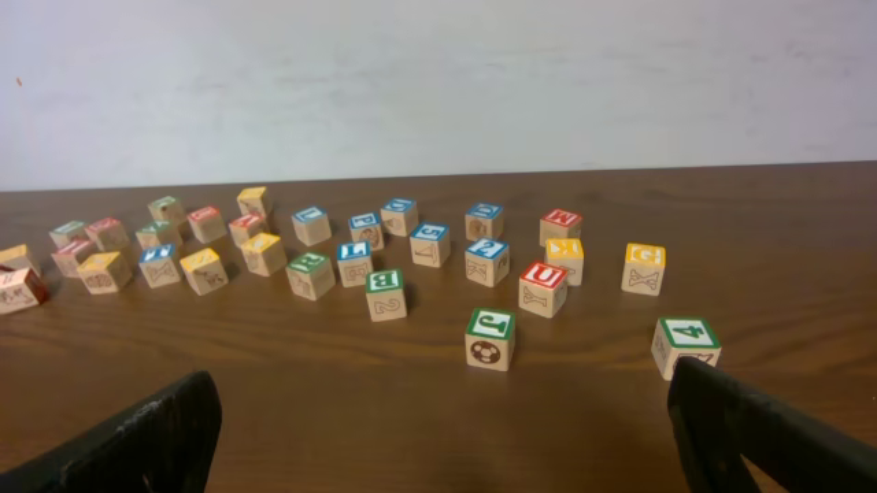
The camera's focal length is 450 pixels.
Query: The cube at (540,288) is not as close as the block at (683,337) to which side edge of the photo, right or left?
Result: Right
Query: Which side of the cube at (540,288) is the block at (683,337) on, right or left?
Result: Right
